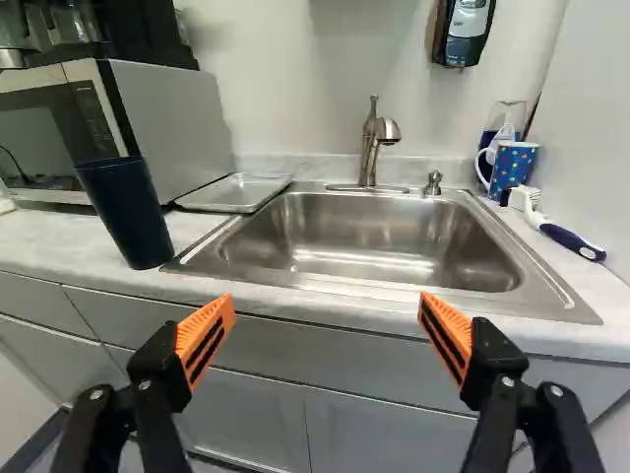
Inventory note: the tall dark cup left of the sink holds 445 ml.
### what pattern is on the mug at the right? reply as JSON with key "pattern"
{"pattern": "dots"}

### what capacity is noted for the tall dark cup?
445 ml

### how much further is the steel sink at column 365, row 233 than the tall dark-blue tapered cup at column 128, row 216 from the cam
Approx. 39.8 cm

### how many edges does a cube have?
12 edges

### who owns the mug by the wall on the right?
Can't tell from the photo

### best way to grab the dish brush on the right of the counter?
By its handle, away from the bristles

